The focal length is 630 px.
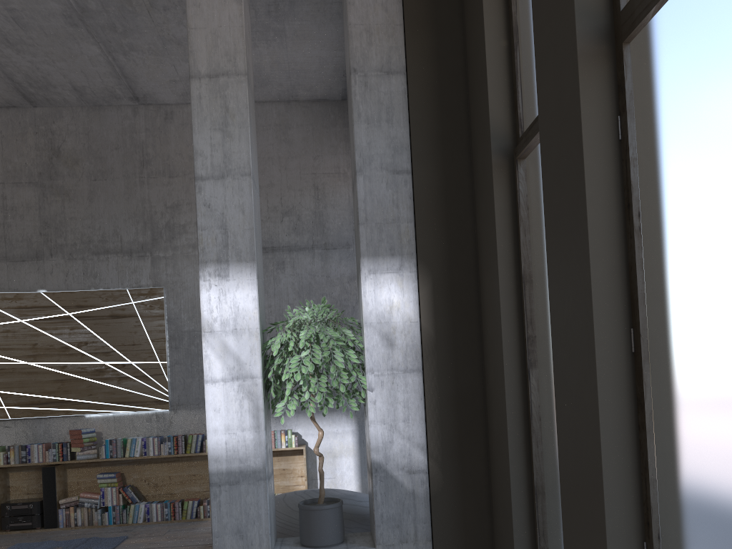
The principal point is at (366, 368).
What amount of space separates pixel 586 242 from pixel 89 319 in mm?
6581

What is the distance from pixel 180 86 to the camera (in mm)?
7381

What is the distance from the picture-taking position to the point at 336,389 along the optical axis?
196 inches

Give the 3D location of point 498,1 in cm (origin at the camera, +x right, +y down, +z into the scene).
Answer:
(86, -239, 408)

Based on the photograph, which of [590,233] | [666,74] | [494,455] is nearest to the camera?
[666,74]

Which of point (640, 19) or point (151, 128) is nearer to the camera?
point (640, 19)

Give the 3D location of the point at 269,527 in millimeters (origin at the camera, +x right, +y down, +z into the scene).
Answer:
(-683, 1121, 4422)

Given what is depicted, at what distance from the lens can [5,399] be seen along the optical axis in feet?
24.6

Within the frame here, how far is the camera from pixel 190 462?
7.72 meters

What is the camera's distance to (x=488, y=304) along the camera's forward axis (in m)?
4.32

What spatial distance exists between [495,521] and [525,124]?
2.67 m

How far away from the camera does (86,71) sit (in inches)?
272

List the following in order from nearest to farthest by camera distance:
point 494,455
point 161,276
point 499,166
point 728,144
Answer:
point 728,144 < point 499,166 < point 494,455 < point 161,276

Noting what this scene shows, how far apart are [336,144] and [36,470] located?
17.9ft

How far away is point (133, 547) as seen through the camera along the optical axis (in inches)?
250

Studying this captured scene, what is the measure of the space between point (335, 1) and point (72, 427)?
18.4 ft

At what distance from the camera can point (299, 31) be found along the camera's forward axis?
6.34 m

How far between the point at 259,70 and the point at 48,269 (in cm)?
349

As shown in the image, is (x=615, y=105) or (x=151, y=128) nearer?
(x=615, y=105)

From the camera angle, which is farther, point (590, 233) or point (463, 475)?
point (463, 475)

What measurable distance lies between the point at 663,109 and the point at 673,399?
112 centimetres

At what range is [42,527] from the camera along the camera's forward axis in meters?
7.45

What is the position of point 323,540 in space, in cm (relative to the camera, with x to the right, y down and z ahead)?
(-31, 124, 454)
